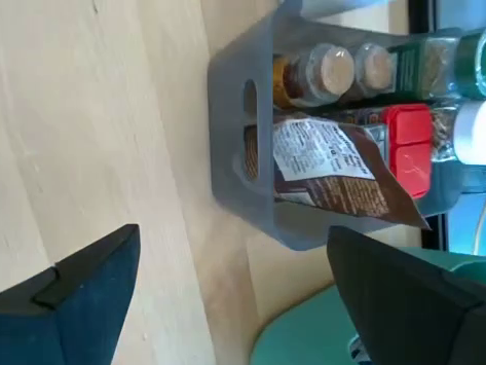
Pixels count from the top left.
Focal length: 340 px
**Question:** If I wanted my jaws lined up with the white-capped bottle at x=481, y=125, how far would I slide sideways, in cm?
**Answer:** Right 17 centimeters.

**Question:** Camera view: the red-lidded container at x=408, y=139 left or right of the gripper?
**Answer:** Right.

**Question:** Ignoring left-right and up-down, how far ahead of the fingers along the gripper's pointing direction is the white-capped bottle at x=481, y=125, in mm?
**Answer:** 119 millimeters.

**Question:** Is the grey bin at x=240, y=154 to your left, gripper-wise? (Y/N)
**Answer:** N.

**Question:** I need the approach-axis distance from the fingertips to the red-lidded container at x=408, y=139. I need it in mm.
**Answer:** 120 millimeters.

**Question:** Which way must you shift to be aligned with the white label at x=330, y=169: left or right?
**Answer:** Right.

